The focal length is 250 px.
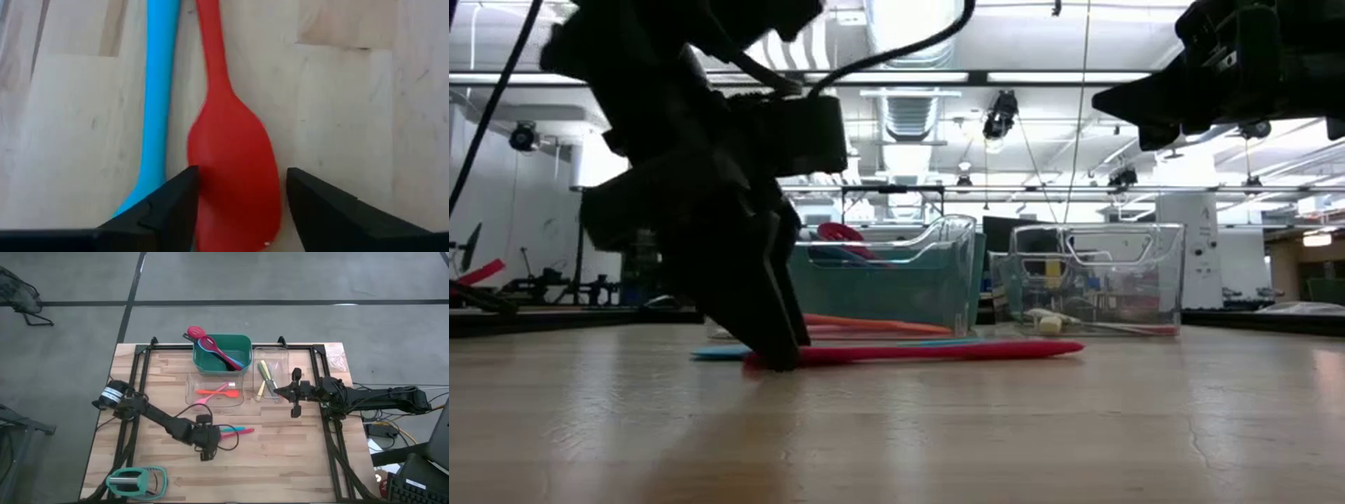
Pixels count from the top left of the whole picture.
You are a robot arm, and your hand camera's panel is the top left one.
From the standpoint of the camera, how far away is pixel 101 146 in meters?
0.102

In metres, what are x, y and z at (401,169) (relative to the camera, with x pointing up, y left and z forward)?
(-0.016, -0.066, 0.093)

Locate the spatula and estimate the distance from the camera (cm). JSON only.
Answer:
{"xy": [229, 166], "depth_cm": 9.3}

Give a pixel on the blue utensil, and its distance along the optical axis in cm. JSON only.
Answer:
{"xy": [155, 108], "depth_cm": 9.6}

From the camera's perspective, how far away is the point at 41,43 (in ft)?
0.359

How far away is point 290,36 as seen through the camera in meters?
0.105

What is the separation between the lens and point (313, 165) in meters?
0.096

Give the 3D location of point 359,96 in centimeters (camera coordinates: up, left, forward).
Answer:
(1.2, -5.2, 9.8)

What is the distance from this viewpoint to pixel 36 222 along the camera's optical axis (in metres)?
0.100

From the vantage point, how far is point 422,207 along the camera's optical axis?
0.299 ft

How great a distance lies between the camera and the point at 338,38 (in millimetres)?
103

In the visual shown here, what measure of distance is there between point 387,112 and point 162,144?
8.6cm

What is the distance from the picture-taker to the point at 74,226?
99mm

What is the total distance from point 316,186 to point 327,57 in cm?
5.2

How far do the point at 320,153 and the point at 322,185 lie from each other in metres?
0.015

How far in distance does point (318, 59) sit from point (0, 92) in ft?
0.446
